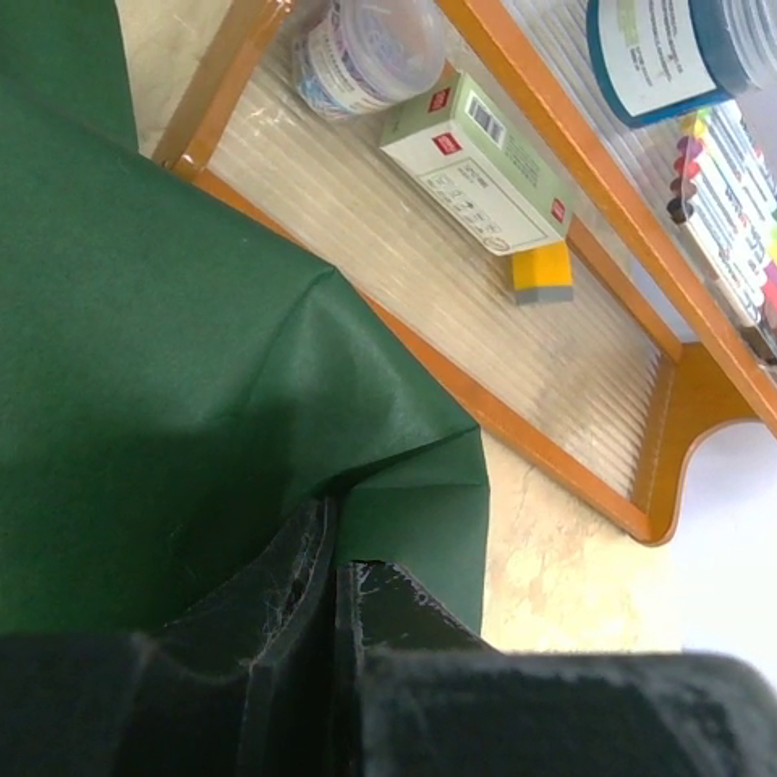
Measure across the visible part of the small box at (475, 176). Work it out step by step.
Actual size: about 5.6 cm
Edge pixels: (446, 206), (517, 135)
Size in the image = sqrt((517 - 446)^2 + (206 - 135)^2) = 100 px
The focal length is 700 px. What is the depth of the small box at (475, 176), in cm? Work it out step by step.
Depth = focal length * actual size / size in the image = 700 * 5.6 / 100 = 39.2 cm
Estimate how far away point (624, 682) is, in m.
0.032
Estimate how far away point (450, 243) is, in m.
0.451
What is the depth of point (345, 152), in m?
0.390
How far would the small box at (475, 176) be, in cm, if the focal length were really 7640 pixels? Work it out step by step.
Depth = focal length * actual size / size in the image = 7640 * 5.6 / 100 = 427.8 cm
